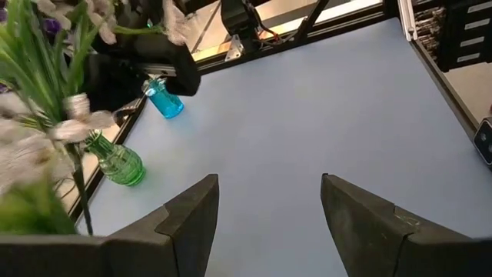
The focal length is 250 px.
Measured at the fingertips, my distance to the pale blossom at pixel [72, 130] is 6.9 in.
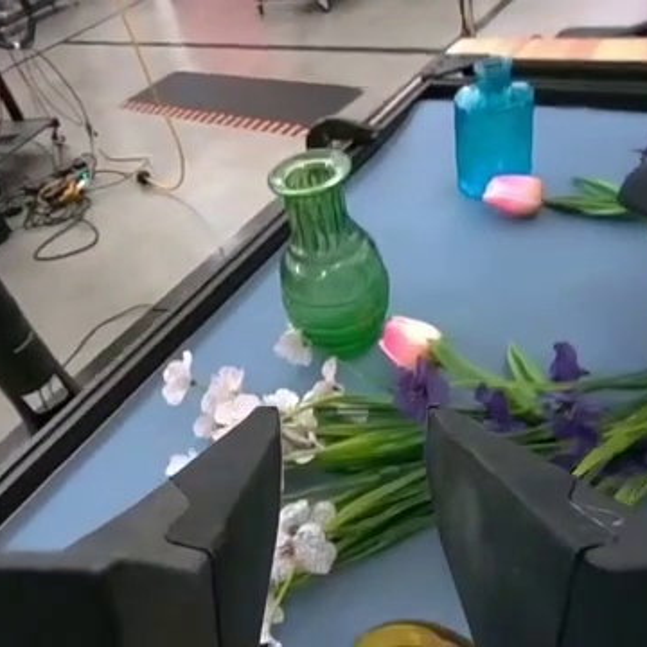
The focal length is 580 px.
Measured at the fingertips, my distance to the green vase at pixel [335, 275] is 10.2 in.
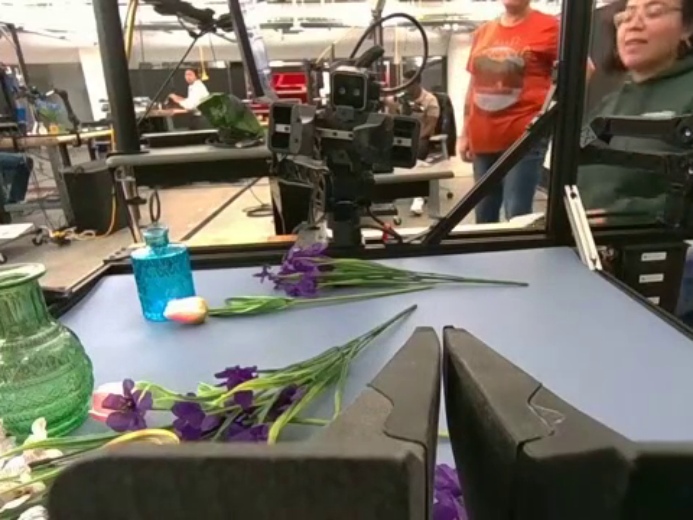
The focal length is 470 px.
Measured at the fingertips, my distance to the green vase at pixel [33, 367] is 14.9 in.
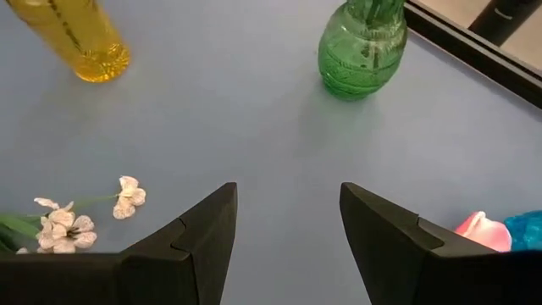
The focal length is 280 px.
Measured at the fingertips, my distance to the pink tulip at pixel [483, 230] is 7.1 in.
